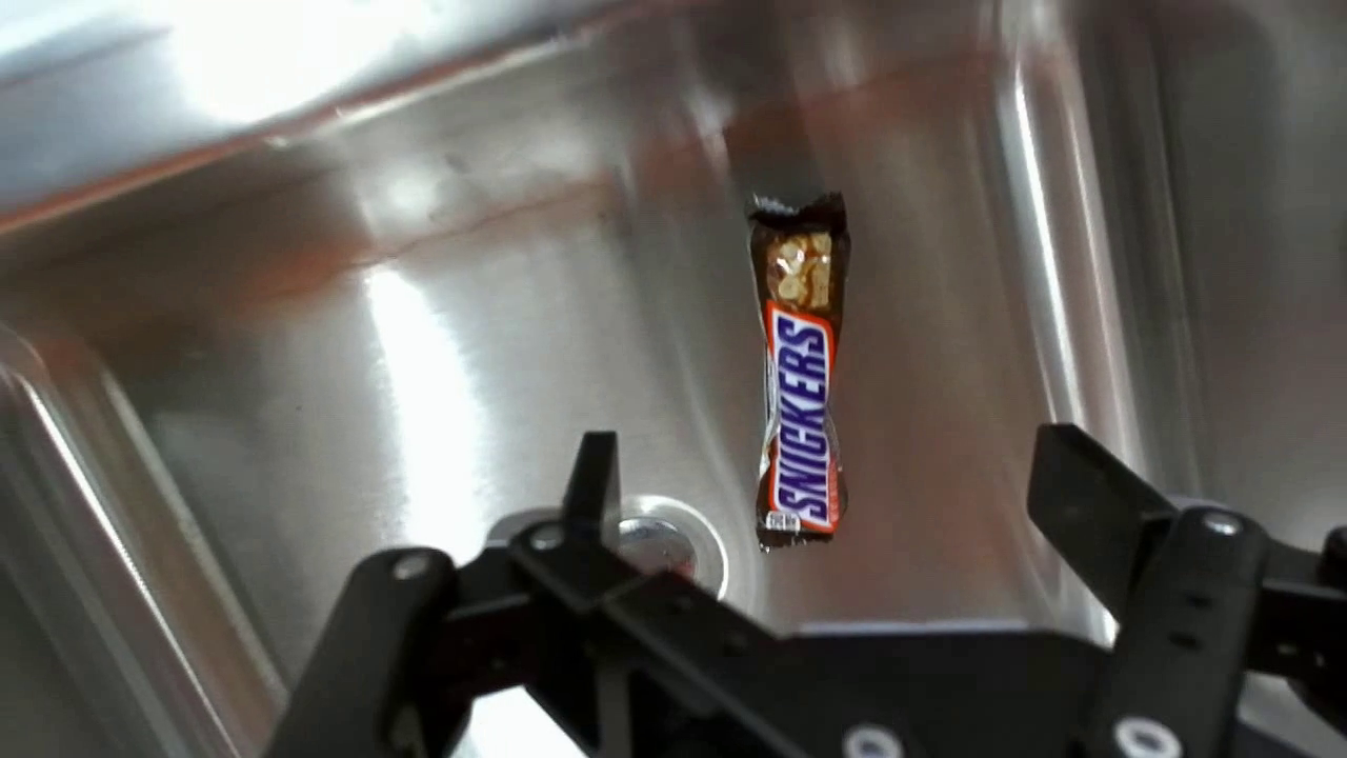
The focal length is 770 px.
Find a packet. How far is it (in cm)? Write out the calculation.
Location: (803, 410)
Opposite edges: (798, 208), (807, 540)
Size in pixels = sqrt((807 - 798)^2 + (540 - 208)^2) = 332 px
True size: about 12.0 cm
Distance from the camera = focal length * true size / size in pixels = 770 * 12.0 / 332 = 27.8 cm
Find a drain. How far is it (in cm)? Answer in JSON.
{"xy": [674, 540], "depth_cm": 31.3}
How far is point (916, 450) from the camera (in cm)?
29.3
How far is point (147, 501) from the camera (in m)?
0.299
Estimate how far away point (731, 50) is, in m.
0.245
